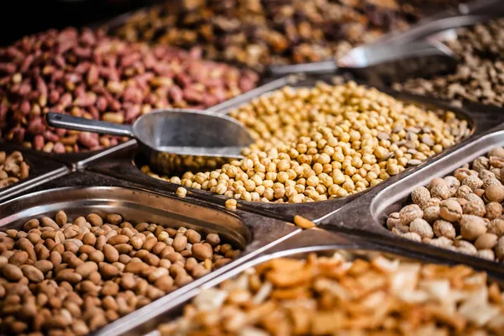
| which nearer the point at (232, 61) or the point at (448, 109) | The point at (448, 109) |
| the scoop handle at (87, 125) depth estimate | 90.9 centimetres |
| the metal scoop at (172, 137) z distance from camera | 98.5 centimetres |
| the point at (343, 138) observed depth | 91.3 centimetres |
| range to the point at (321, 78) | 117.8 centimetres |
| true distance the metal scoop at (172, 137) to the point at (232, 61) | 27.5 centimetres |
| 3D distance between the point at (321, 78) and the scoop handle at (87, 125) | 38.7 centimetres |
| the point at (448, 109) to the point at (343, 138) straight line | 18.4 centimetres |
